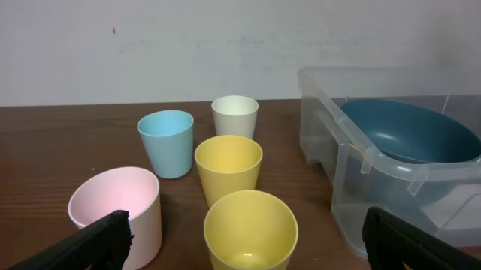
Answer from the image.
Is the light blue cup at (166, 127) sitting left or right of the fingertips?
Left.
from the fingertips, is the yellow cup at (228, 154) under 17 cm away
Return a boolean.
False
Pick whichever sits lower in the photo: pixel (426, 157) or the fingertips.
The fingertips.
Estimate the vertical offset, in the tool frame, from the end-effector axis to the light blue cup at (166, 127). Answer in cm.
Down 7.7 cm.
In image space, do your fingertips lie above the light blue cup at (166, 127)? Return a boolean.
False.
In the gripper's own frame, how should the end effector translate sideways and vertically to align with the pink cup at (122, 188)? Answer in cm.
Left 12.7 cm, down 9.3 cm.
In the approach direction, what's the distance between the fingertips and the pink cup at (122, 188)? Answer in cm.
13.6 cm.
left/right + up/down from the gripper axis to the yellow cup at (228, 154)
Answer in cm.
Left 1.8 cm, down 9.1 cm.
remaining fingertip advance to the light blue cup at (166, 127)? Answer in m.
0.262 m.
